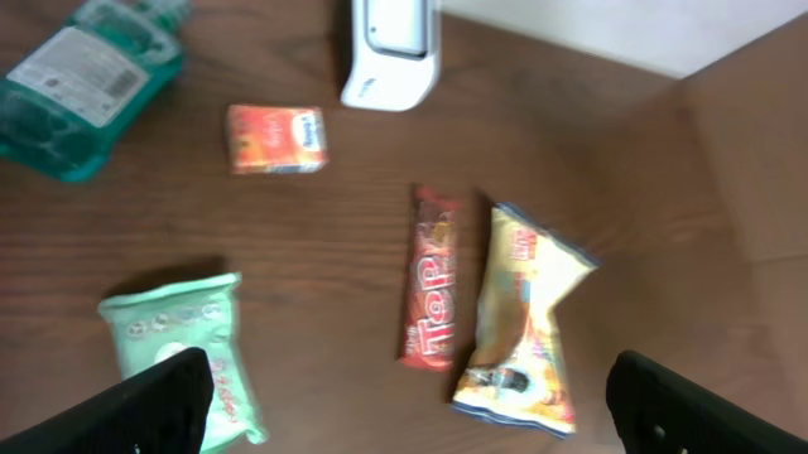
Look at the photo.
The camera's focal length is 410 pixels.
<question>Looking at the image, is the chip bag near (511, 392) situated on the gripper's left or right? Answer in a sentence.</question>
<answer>To line up with the chip bag near (511, 392), the gripper must shift right.</answer>
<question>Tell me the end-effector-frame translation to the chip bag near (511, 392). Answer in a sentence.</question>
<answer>Using the gripper's own axes, the move from the fingertips to the chip bag near (511, 392) is 10.2 centimeters to the right, 24.2 centimeters down and 21.1 centimeters forward.</answer>
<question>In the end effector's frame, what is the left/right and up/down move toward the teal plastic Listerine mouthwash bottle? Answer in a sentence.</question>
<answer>Lining the jaws up with the teal plastic Listerine mouthwash bottle requires a translation of 22.3 centimeters to the left and 3.7 centimeters up.</answer>
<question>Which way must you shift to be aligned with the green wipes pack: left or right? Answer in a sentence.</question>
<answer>In the photo, the green wipes pack is found to the left of the gripper.</answer>
